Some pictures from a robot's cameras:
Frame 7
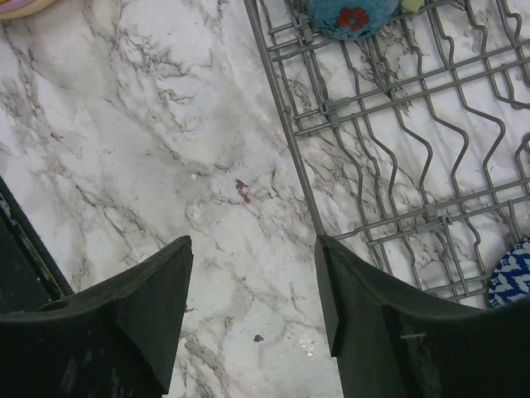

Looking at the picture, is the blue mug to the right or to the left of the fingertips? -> right
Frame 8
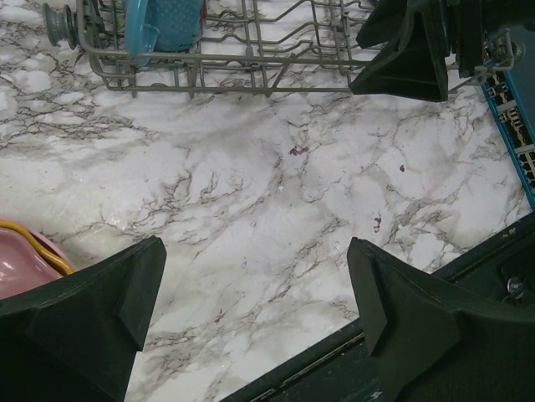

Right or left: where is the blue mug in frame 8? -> left
